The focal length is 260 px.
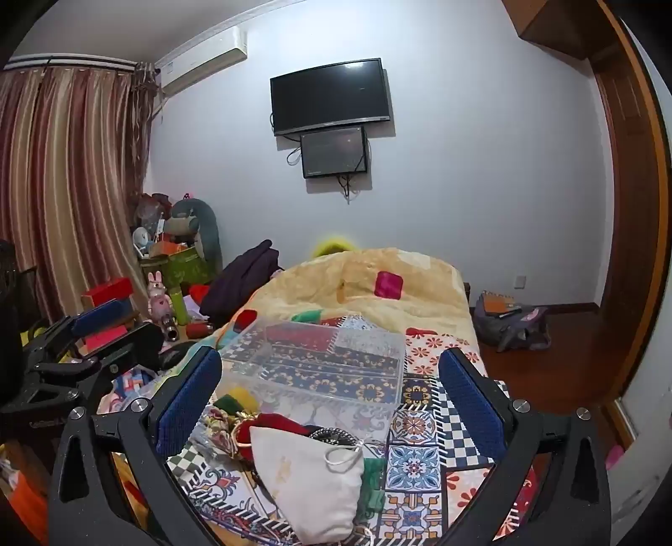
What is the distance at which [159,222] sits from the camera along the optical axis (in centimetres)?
167.9

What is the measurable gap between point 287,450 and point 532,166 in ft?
6.112

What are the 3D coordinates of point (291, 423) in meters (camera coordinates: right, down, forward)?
(-0.043, 0.166, 0.264)

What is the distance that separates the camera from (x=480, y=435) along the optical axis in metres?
0.068

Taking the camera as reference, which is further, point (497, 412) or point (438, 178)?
point (438, 178)

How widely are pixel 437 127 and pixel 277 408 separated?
1609mm

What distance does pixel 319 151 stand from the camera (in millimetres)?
1428

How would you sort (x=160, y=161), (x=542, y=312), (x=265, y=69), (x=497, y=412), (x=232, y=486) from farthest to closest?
1. (x=160, y=161)
2. (x=265, y=69)
3. (x=542, y=312)
4. (x=232, y=486)
5. (x=497, y=412)

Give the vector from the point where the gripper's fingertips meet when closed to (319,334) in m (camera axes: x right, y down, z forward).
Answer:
(-0.018, 0.070, 0.358)

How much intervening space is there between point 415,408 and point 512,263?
5.154 ft

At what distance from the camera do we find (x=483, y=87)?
42.11 inches

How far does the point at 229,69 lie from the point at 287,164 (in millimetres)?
998

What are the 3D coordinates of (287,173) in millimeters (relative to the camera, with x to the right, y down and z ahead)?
(-269, -696, 1604)

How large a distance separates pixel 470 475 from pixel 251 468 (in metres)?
0.259

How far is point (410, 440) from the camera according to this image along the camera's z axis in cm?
27.3

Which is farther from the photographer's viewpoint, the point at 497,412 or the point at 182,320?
the point at 182,320

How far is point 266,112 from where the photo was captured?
147.9cm

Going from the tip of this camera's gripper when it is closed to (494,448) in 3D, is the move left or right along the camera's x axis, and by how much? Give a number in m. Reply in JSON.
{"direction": "right", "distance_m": 0.052}

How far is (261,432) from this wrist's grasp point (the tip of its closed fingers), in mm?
146

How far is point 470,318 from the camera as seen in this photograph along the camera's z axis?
2.289ft

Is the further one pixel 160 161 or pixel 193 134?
pixel 160 161

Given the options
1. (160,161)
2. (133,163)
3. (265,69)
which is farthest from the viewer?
(160,161)

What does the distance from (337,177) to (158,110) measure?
1.863 metres

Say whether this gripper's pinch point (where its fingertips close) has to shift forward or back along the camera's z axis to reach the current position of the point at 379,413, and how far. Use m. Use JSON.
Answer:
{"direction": "forward", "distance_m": 0.130}

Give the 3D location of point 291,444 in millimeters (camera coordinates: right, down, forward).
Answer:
(-34, 151, 200)

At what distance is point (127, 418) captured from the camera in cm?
5.3

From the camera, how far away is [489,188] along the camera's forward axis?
51.27 inches
